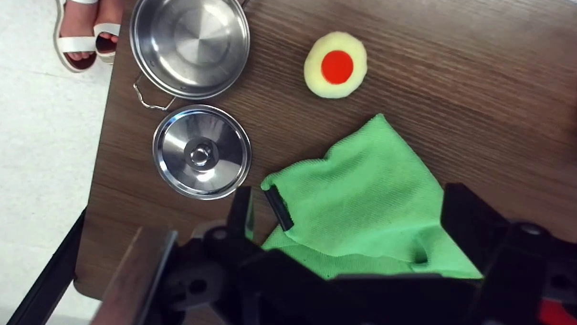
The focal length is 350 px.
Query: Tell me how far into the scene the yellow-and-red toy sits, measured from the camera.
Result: 28.1 cm.
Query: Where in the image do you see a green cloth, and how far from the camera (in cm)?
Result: (366, 191), 33.2 cm
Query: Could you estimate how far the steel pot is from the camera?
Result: 31.0 cm.
